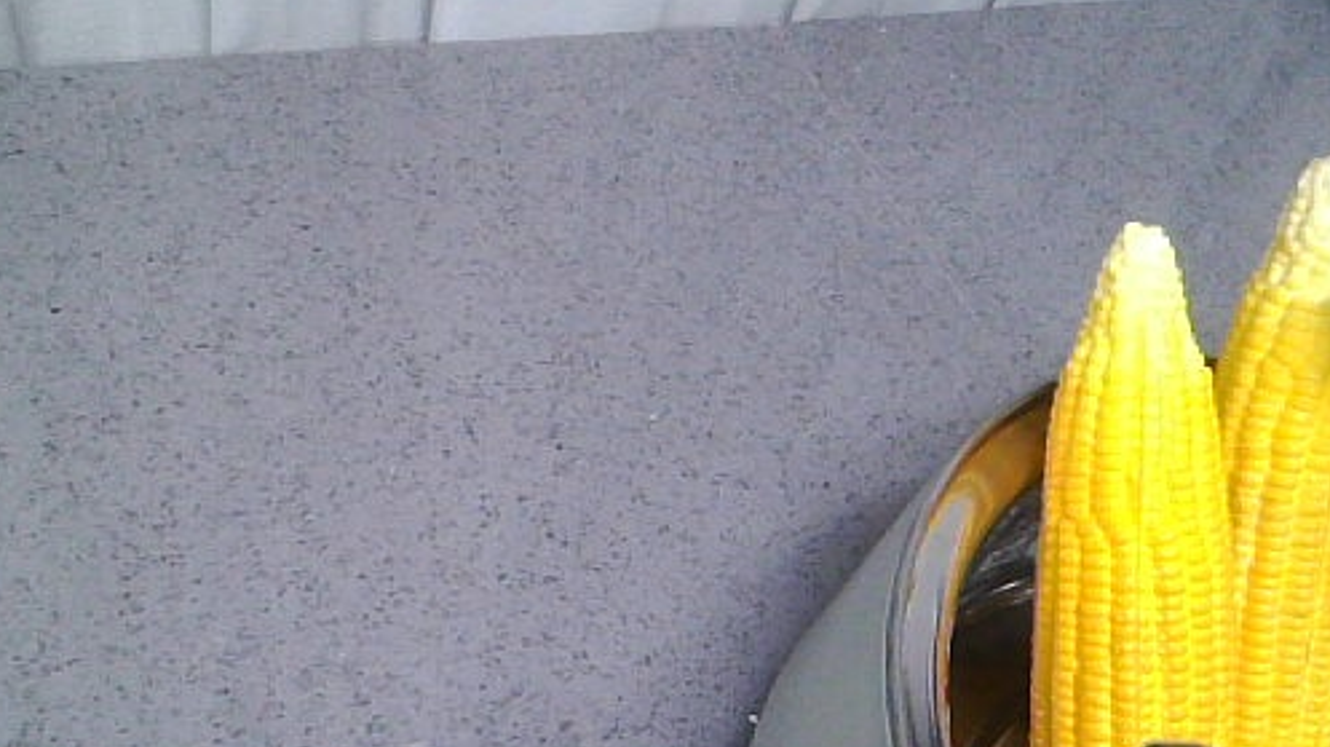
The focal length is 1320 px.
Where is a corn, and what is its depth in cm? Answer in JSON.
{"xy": [1130, 627], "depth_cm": 31.5}
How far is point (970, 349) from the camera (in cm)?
55.2
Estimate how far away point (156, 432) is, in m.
0.405
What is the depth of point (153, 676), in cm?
36.3
